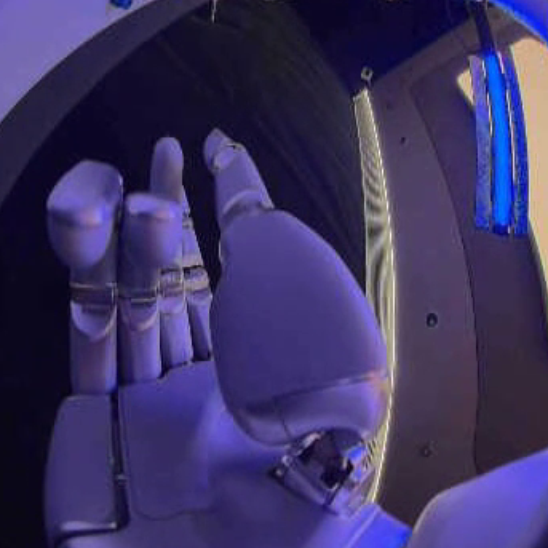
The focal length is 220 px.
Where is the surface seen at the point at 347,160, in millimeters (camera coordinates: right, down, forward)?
(709, -808, 1843)

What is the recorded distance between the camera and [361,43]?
6.231 ft

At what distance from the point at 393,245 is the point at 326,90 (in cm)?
134.4

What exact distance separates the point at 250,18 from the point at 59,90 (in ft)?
5.279

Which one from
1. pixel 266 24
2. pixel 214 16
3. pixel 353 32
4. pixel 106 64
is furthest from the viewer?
pixel 353 32

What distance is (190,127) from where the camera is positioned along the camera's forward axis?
2.288 feet

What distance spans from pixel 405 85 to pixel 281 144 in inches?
75.66

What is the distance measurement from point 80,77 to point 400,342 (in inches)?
70.36

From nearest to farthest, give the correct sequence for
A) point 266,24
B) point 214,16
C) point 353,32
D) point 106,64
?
point 106,64, point 214,16, point 266,24, point 353,32

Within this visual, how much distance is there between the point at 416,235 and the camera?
1.514 metres

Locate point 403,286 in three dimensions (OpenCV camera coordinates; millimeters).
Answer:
(973, 103, 1502)

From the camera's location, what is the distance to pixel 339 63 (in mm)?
2177

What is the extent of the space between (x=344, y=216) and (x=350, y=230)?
4.45 inches

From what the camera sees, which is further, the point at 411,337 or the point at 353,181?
the point at 353,181

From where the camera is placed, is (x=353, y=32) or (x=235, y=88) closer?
(x=235, y=88)

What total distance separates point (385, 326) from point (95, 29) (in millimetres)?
1765

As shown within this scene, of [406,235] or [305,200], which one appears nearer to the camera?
[305,200]

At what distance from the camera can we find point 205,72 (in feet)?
2.509

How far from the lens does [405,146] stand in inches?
68.48

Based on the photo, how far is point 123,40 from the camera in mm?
177

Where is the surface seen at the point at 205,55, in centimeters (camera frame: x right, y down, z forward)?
(-29.7, -84.1, 76.9)

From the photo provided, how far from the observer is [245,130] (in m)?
0.911

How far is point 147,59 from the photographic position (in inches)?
21.96
